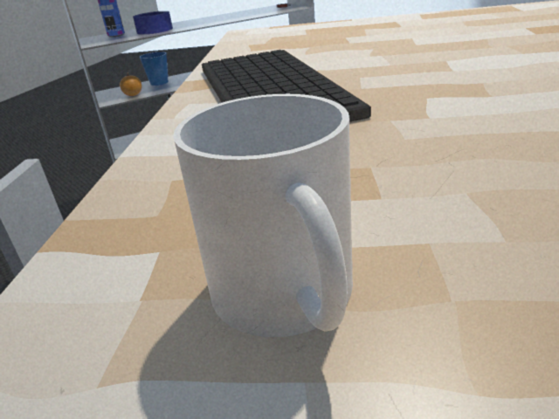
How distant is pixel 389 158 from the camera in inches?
15.04

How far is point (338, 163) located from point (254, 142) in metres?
0.07

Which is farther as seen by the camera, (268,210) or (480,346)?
(480,346)

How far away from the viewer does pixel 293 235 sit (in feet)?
0.65

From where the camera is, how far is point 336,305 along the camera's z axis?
17.3 centimetres

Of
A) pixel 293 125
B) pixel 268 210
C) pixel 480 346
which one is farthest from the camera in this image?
pixel 293 125

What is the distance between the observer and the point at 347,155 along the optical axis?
0.668 ft

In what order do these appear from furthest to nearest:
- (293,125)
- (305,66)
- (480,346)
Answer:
(305,66)
(293,125)
(480,346)

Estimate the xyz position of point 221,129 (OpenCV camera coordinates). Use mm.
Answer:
(-31, -42, 243)

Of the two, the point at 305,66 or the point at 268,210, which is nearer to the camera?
the point at 268,210

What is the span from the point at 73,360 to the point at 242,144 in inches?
5.46

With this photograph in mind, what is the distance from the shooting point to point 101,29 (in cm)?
442.5

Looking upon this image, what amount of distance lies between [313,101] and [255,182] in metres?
0.07

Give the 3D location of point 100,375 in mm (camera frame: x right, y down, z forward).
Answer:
(-84, 78, 216)

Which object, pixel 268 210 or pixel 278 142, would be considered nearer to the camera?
pixel 268 210

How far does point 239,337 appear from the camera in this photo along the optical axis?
228 millimetres

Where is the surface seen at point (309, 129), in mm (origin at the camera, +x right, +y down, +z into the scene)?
(16, -42, 243)

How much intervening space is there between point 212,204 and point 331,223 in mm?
55

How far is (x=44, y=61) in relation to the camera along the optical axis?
385.8 cm

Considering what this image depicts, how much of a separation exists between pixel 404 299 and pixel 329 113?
103 millimetres

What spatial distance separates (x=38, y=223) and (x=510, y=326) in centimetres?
132.9

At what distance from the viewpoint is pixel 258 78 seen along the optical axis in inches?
22.31

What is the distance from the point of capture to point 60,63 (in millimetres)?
4011
